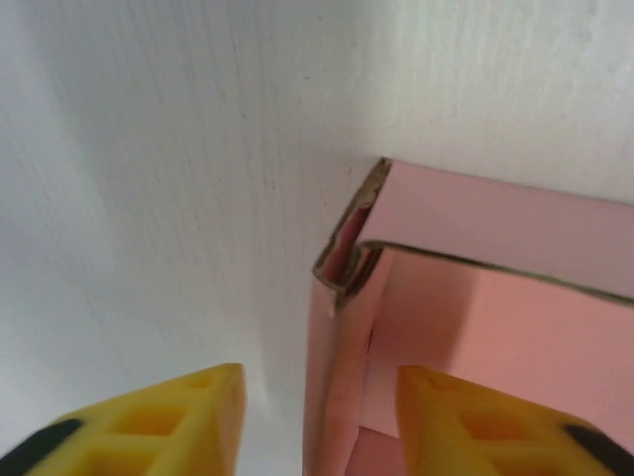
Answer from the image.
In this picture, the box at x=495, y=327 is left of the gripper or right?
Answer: right
